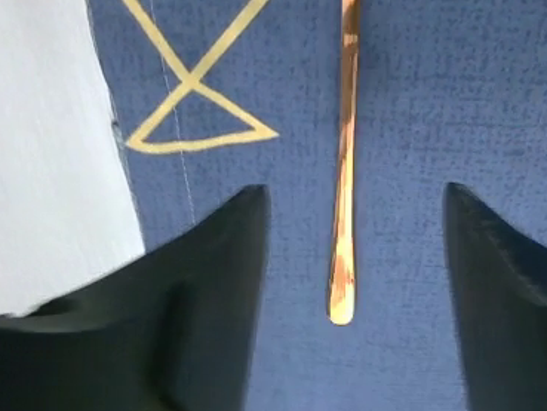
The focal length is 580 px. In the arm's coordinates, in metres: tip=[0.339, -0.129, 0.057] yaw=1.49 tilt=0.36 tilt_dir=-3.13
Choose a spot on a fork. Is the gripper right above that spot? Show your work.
Fork: pixel (346, 66)
Spot straight below the gripper: (358, 127)
Offset right in the picture ≈ -0.004 m
Offset up in the picture ≈ 0.021 m
Picture right, in the arm's axes = (cos(yaw), sin(yaw)) = (cos(1.49), sin(1.49)) = (0.081, 0.997)
Picture up, in the arm's axes = (-sin(yaw), cos(yaw)) = (-0.997, 0.081)
Move = offset right × picture right + offset up × picture up = -0.004 × (0.081, 0.997) + 0.021 × (-0.997, 0.081) = (-0.021, -0.002) m
Goal = tip + move = (0.339, -0.129) + (-0.021, -0.002) = (0.318, -0.131) m
Distance to move = √((-0.021)² + (-0.002)²) = 0.021 m
Lined up (within 0.02 m)? 0.021 ≥ 0.02, so no
